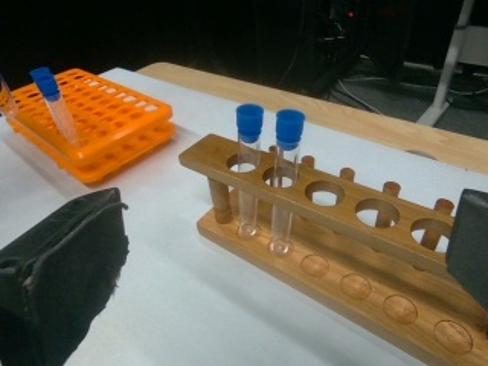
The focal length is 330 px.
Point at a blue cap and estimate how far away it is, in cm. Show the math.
Position in the image: (247, 110)
Edge pixels: (250, 104), (250, 142)
Span in the image = 142 - 104 = 38 px
True span ≈ 2.2 cm
Distance from the camera = focal length * true span / span in the image = 330 * 2.2 / 38 = 19.1 cm
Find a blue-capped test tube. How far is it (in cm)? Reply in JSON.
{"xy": [290, 118], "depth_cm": 18.3}
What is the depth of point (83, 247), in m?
0.068
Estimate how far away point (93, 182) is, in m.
0.360
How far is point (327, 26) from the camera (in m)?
1.769
